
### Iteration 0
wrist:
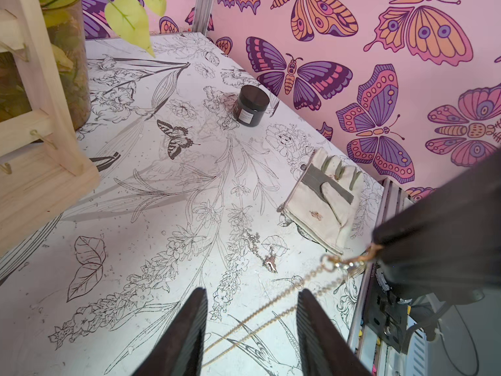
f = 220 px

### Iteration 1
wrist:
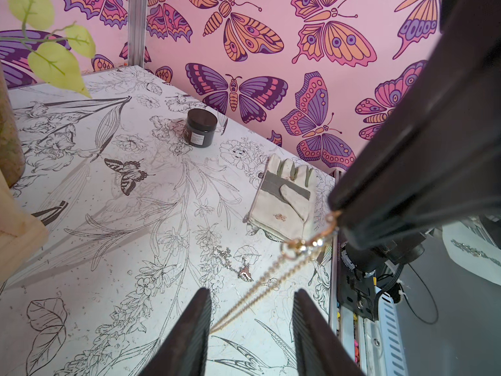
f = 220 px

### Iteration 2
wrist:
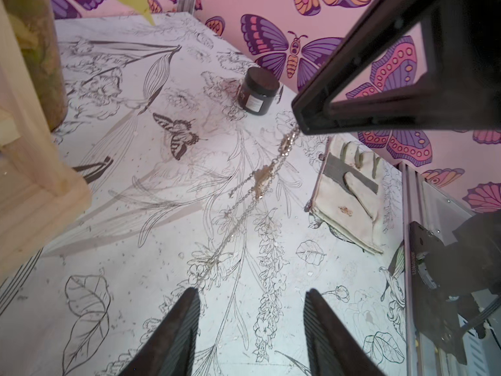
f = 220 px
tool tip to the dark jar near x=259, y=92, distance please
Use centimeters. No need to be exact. 38 centimeters
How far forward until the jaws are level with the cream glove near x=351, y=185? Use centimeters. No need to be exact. 31 centimeters
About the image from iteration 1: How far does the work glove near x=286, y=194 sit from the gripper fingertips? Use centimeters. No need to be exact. 42 centimeters
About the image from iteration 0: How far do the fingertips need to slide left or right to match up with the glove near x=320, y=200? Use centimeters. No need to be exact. 14 centimeters right
